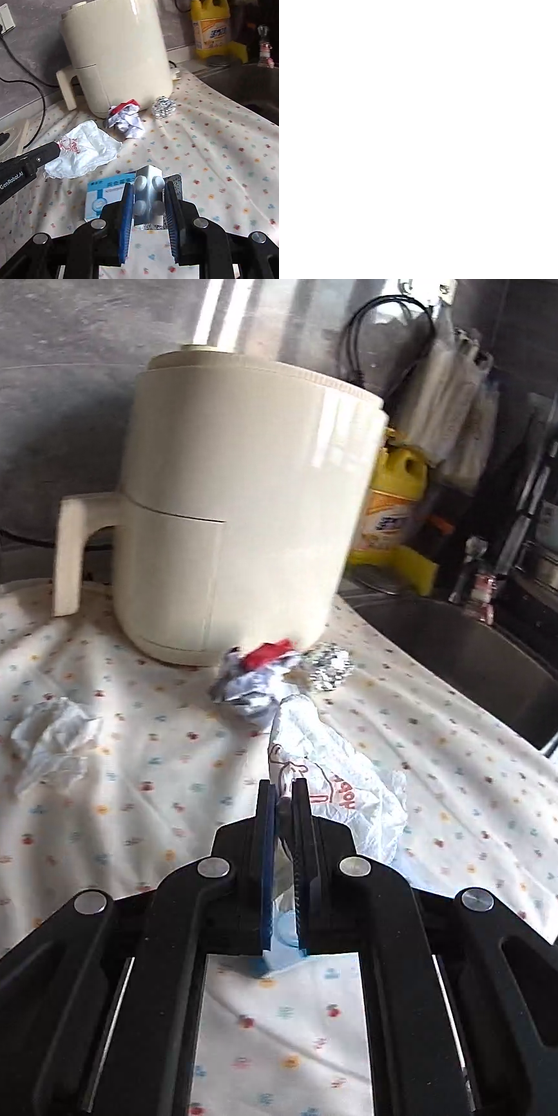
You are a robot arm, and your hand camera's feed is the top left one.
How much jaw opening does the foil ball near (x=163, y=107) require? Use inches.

About 1.7 inches, judging by the image.

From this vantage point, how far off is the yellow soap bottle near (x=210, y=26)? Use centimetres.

The yellow soap bottle near (x=210, y=26) sits about 51.5 centimetres away.

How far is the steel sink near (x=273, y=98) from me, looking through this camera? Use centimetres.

Around 52.1 centimetres.

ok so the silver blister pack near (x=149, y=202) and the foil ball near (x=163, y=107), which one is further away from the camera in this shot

I'd go with the foil ball.

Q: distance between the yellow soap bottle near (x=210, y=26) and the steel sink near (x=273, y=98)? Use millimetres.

Roughly 307 millimetres in a straight line.

